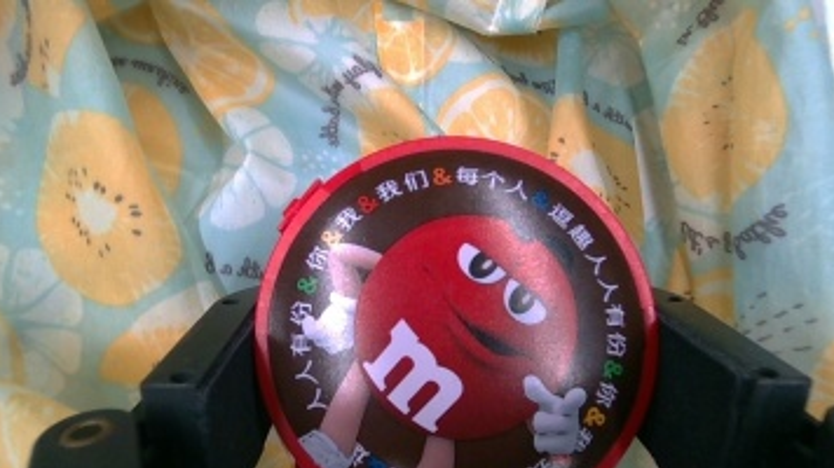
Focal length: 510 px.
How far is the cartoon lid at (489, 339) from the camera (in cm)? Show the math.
True span: about 6.3 cm
Opposite edges: (258, 339), (654, 339)
Apparent span = 654 - 258 = 396 px
Depth = focal length * true span / apparent span = 510 * 6.3 / 396 = 8.1 cm
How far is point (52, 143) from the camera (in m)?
0.124
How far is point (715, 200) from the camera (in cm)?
12.6
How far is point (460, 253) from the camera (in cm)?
8.0
